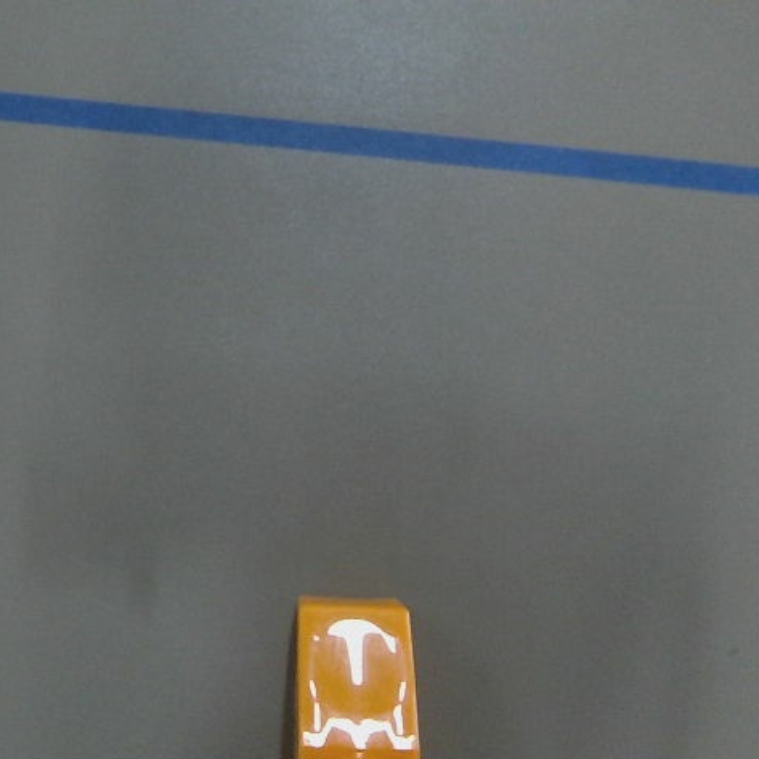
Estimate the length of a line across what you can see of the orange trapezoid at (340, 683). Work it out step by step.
True span ≈ 3.2 cm
Edge pixels: (294, 683), (414, 683)
Span in the image = 414 - 294 = 120 px
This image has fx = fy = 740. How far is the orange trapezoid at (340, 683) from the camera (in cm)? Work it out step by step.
Depth = focal length × true span / span in the image = 740 × 3.2 / 120 = 19.7 cm
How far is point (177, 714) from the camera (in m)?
0.223
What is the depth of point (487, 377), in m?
0.238
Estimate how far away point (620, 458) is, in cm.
23.4
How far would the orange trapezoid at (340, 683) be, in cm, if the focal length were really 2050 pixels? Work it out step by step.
Depth = focal length × true span / span in the image = 2050 × 3.2 / 120 = 54.7 cm
